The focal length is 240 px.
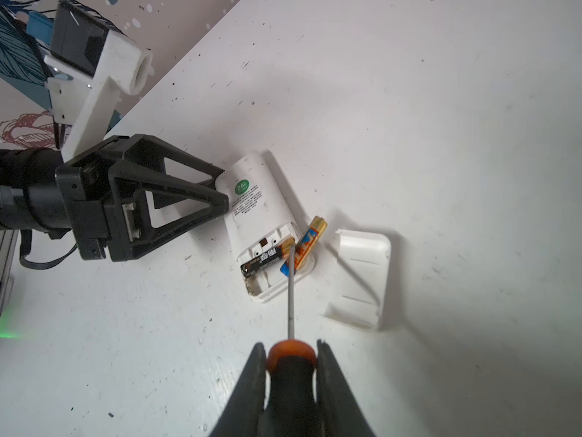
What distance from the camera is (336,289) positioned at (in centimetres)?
15.8

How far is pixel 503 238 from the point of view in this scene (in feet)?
0.436

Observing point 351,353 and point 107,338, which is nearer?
point 351,353

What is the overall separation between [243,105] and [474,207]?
0.273 m

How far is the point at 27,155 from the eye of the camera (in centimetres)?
17.7

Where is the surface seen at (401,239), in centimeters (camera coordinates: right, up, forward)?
(7.0, -1.3, 15.6)

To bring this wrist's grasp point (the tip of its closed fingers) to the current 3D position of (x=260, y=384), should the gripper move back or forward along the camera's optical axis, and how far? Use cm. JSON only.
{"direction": "back", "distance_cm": 2.7}

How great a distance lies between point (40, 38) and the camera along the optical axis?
0.500 ft

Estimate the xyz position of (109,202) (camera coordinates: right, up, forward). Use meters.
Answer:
(-0.122, 0.010, 0.164)

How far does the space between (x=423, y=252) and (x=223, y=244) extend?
158 mm

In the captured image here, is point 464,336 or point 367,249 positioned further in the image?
point 367,249

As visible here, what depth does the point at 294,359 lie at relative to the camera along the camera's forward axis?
0.082 meters

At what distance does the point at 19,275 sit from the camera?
37.8cm

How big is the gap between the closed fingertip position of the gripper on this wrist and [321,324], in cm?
6.4

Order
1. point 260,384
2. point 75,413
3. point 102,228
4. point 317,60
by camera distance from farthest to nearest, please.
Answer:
1. point 317,60
2. point 75,413
3. point 102,228
4. point 260,384

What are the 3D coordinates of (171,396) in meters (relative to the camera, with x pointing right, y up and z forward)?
(-0.086, -0.119, 0.178)

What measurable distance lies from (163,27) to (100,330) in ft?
1.844

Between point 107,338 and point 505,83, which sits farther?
point 107,338

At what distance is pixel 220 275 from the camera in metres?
0.207

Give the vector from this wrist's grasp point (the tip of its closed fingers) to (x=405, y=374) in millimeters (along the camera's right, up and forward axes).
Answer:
(59, -26, 31)

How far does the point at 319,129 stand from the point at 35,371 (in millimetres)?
373

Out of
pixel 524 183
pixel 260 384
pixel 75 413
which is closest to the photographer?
pixel 260 384

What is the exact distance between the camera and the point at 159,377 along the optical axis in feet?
0.622

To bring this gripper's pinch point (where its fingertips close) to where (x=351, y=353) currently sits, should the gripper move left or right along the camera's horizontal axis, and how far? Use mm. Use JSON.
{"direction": "right", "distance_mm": 35}

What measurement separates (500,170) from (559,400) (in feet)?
0.360

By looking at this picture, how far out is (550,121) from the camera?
0.486 feet

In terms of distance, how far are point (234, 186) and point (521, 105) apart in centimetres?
21.7
